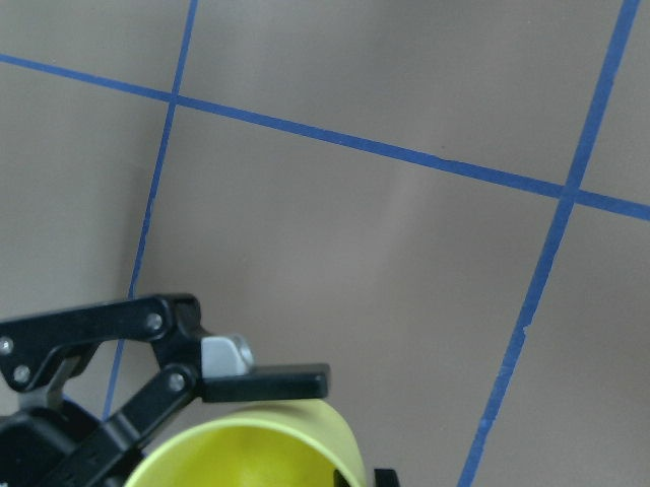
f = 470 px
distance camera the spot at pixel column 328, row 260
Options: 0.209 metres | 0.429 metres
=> 0.429 metres
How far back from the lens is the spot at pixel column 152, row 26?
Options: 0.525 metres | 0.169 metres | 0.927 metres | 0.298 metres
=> 0.525 metres
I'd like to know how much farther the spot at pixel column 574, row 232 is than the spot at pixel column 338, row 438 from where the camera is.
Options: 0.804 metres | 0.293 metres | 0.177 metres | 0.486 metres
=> 0.177 metres
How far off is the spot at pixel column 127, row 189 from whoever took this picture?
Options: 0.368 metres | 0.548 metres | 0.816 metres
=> 0.548 metres
